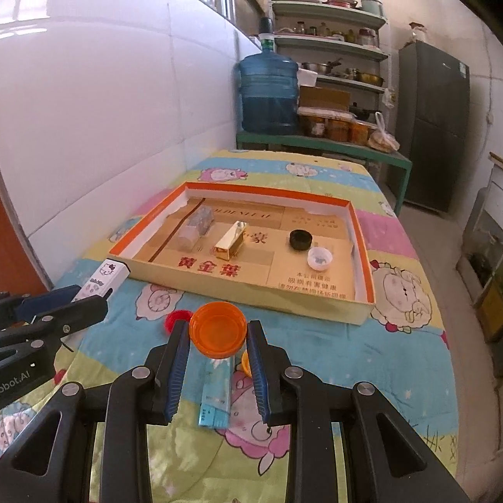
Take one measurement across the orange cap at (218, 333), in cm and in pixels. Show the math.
Actual span ≈ 3.1 cm
Endpoints: (218, 301), (218, 359)
Span in the image = 359 - 301 = 58 px
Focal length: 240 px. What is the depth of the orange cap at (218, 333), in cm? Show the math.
Depth = focal length * actual span / span in the image = 240 * 3.1 / 58 = 12.8 cm
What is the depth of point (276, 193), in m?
0.384
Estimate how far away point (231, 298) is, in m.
0.241
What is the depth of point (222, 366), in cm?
18.1
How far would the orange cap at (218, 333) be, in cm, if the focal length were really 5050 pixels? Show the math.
Depth = focal length * actual span / span in the image = 5050 * 3.1 / 58 = 269.9 cm
